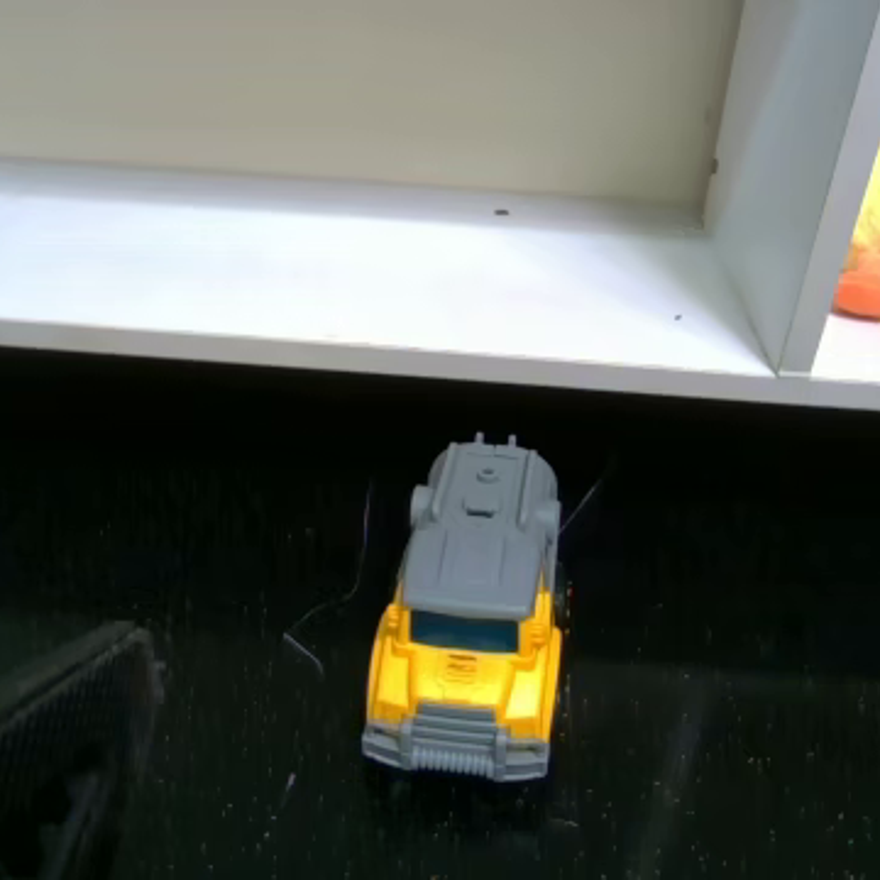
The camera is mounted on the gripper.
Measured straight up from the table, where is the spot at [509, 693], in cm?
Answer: approximately 4.1 centimetres
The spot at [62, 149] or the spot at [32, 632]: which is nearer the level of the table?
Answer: the spot at [32, 632]
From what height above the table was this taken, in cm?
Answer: approximately 23.3 centimetres
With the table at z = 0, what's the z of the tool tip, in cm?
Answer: approximately 14.9 centimetres
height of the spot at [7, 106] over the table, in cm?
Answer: approximately 12.6 centimetres
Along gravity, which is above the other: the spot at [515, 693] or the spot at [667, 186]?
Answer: the spot at [667, 186]
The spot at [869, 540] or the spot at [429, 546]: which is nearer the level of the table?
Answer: the spot at [869, 540]
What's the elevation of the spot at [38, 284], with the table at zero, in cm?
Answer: approximately 9.2 centimetres
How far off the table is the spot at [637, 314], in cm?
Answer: approximately 9.4 centimetres
